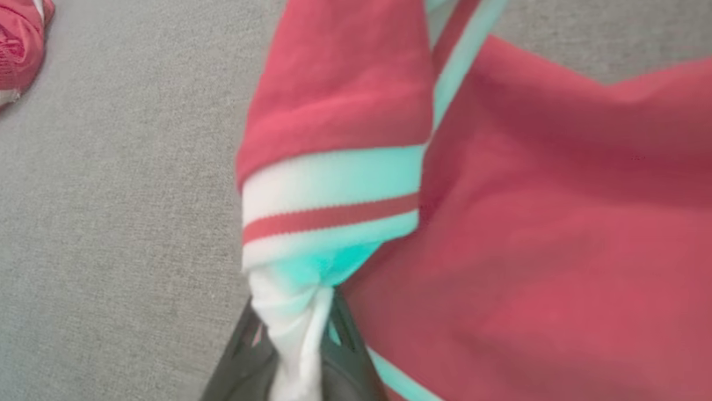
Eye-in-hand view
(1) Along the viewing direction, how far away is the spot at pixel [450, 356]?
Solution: 11.1 cm or so.
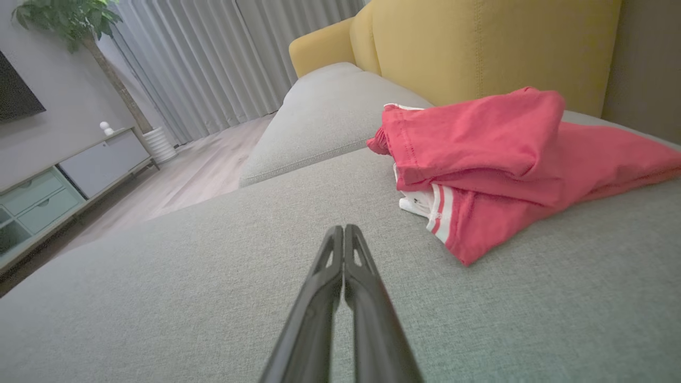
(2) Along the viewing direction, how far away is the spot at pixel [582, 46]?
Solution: 48.0 cm or so.
